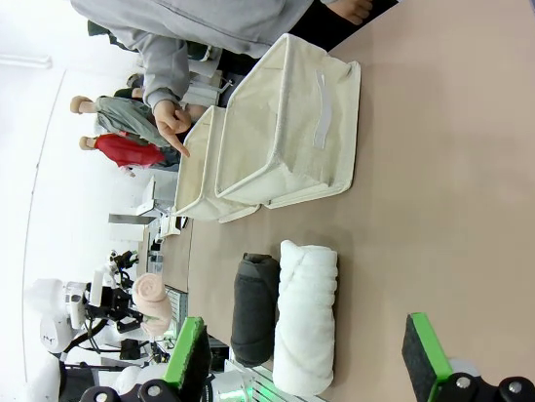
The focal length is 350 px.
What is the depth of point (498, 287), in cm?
30.1
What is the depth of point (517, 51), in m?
0.295
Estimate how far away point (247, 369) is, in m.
1.061
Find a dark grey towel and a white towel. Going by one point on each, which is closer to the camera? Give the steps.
Dark grey towel: pixel (256, 284), depth: about 61.3 cm
White towel: pixel (306, 326), depth: about 45.9 cm
Depths: 45.9 < 61.3
Closer to the camera: white towel
